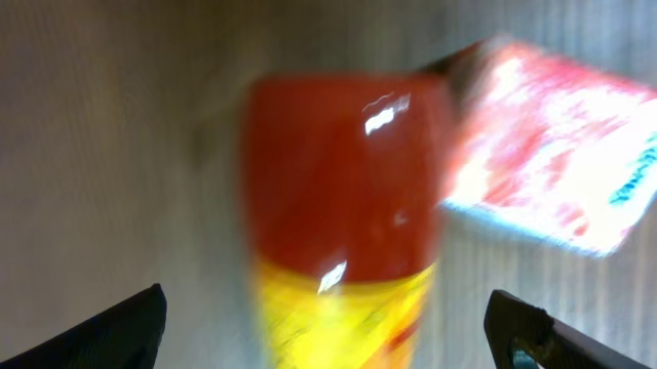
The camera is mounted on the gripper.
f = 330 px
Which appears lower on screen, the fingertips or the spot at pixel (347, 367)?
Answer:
the spot at pixel (347, 367)
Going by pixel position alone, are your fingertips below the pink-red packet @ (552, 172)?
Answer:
yes
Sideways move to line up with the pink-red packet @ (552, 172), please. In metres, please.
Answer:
right by 0.075
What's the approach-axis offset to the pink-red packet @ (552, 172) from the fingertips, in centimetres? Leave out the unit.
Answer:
2.9
